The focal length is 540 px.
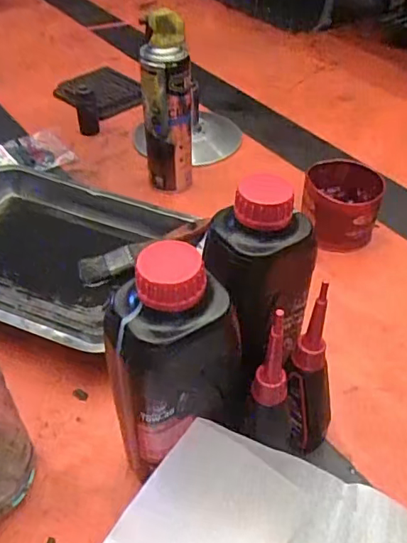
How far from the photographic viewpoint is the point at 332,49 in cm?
114.3

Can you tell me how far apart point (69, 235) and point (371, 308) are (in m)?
0.431

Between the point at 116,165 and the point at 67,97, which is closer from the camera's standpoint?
the point at 116,165

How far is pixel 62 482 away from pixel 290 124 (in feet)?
2.539

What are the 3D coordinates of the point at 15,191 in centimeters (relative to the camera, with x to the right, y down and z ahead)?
(-27.0, -11.5, 78.8)

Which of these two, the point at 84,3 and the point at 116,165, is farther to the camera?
the point at 84,3

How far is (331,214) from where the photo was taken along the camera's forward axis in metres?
0.665

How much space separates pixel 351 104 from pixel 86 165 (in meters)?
0.532

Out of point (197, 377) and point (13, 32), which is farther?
point (13, 32)

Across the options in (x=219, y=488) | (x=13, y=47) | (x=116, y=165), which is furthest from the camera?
(x=13, y=47)

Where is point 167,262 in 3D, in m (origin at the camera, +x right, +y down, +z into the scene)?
(-0.022, -0.006, 0.337)

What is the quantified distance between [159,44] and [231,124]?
30.3 cm

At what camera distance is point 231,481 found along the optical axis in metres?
0.419

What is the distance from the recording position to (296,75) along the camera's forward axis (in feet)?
3.786

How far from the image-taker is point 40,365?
1.926 feet

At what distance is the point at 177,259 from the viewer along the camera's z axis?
1.117 ft

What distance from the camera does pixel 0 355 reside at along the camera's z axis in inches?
23.10

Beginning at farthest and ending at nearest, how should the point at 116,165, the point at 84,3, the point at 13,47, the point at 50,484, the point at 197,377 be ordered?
the point at 84,3
the point at 13,47
the point at 116,165
the point at 50,484
the point at 197,377

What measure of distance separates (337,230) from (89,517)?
43.3 centimetres

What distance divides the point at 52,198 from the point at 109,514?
0.470 meters

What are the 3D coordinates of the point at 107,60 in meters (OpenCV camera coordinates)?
(-0.220, -0.484, 1.249)

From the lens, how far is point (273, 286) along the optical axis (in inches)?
16.59

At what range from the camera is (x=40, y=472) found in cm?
49.1
